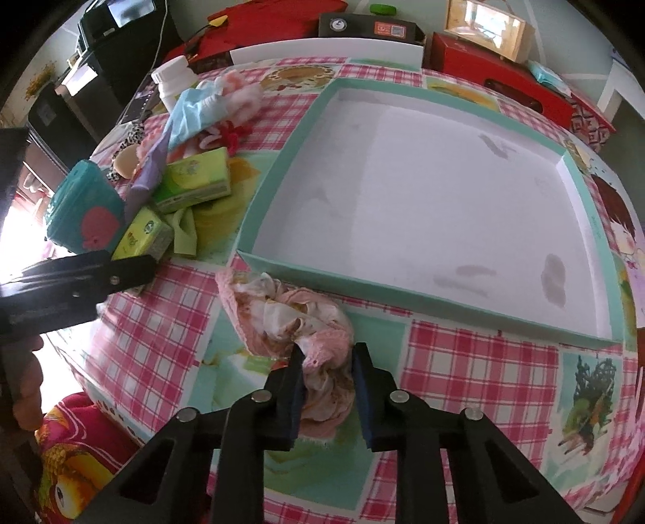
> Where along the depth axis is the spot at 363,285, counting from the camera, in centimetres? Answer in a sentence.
From the lens, the spot at 363,285 is about 12.0 cm away.
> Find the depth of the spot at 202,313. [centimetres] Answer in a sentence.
Along the camera's viewing axis, the spot at 202,313 is 15.1 cm out.
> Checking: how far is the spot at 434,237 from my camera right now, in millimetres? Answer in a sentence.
The camera is separated from the spot at 434,237 by 152 mm.
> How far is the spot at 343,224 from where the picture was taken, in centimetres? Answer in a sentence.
The z-distance from the camera to the spot at 343,224 is 16.1 cm.
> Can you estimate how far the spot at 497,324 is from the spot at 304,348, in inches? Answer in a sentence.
The straight-line distance between the spot at 304,348 and the spot at 497,324 is 4.3 in.
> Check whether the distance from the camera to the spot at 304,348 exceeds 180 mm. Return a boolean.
False
